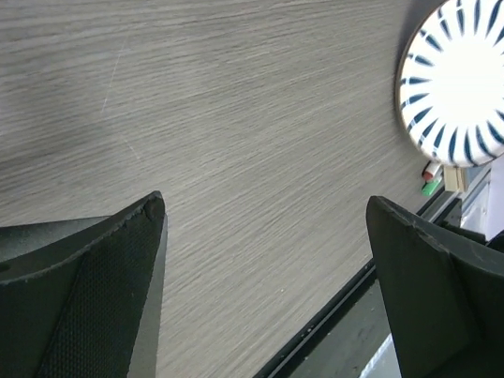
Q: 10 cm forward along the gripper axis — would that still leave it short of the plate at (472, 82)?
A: yes
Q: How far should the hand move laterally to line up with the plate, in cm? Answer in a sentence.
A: The arm's lateral step to align the jaws with the plate is 24.0 cm right.
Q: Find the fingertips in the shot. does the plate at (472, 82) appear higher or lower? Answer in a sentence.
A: The plate at (472, 82) is higher in the shot.
